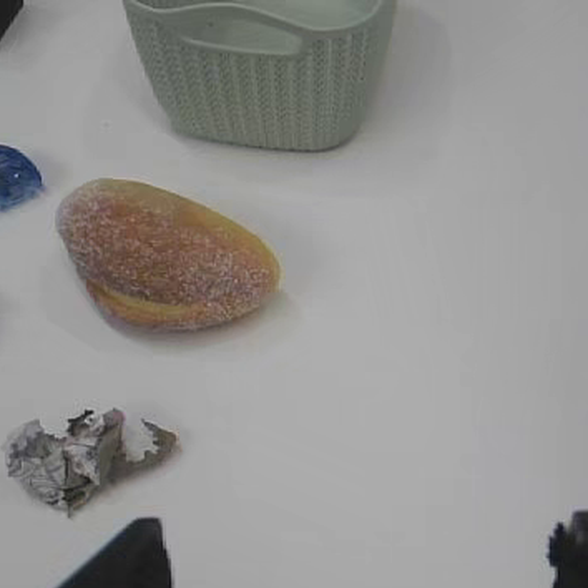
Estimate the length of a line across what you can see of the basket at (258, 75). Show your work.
Actual span ≈ 13.4 cm
Edges: (147, 76), (377, 76)
Span in the image = 377 − 147 = 230 px
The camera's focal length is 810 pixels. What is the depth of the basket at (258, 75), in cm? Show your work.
Depth = focal length × actual span ÷ span in the image = 810 × 13.4 ÷ 230 = 47.2 cm
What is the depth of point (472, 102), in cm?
55.0
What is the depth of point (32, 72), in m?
0.552
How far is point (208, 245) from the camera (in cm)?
38.6
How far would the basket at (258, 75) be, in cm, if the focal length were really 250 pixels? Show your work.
Depth = focal length × actual span ÷ span in the image = 250 × 13.4 ÷ 230 = 14.6 cm
